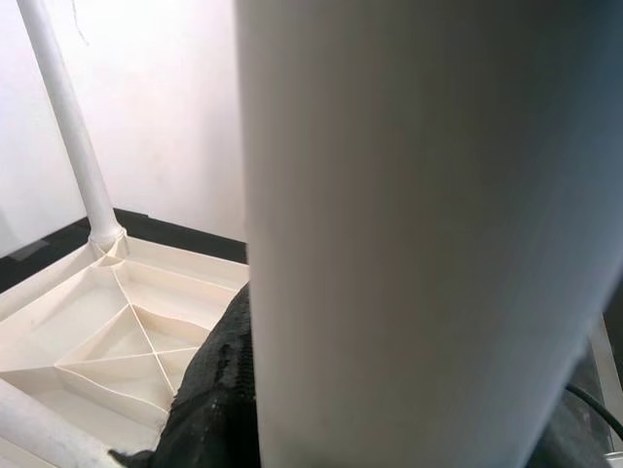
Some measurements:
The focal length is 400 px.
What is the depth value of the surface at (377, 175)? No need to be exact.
around 5 cm
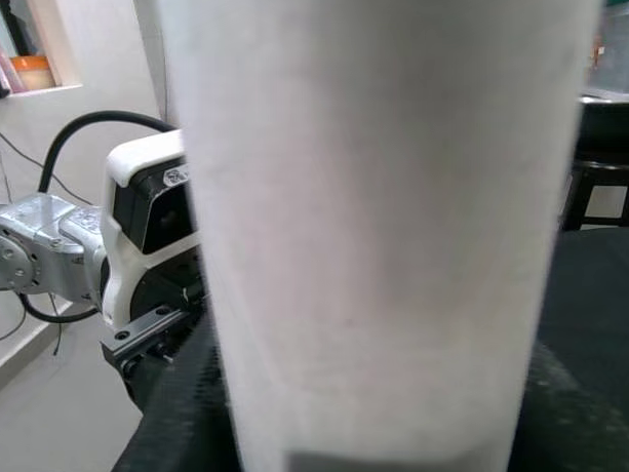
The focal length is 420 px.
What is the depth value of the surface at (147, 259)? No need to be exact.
around 17 cm
